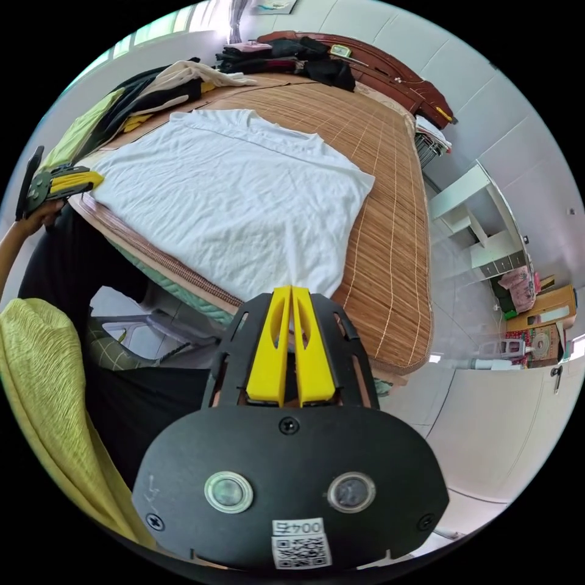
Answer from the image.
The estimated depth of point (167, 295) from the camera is 0.60 m.
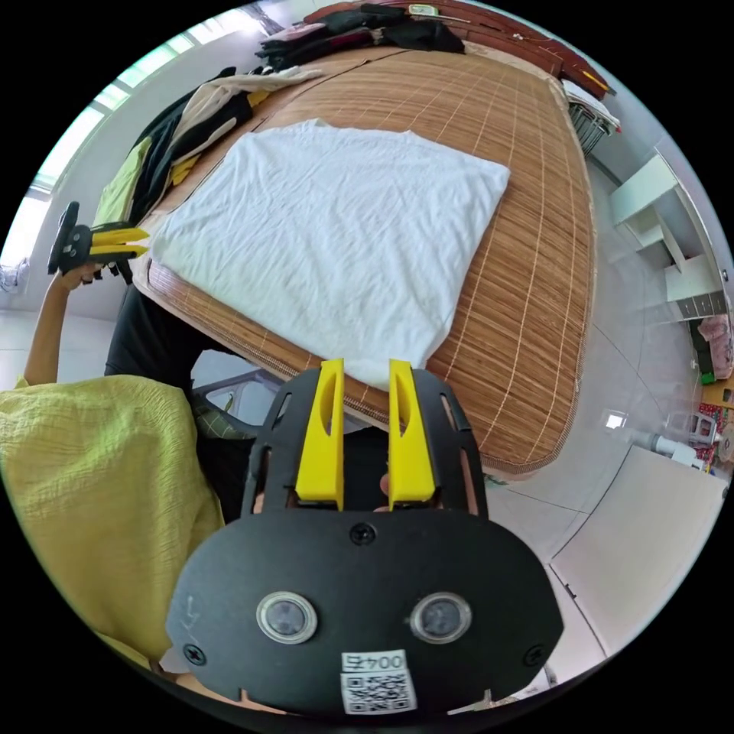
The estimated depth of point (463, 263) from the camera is 0.20 m.
